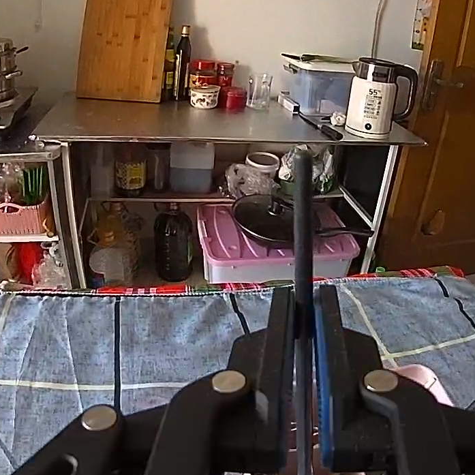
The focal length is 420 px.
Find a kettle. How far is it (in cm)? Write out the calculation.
Pixel: (369, 116)
Opposite edges: (376, 136), (388, 61)
Size in the image = √((388 - 376)² + (136 - 61)²) = 76 px
True size ≈ 24.0 cm
Distance = focal length × true size / size in the image = 420 × 24.0 / 76 = 132.6 cm
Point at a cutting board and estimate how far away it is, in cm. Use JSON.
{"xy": [127, 15], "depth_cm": 125.9}
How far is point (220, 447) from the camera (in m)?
0.07
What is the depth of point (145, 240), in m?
1.58
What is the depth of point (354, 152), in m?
1.68
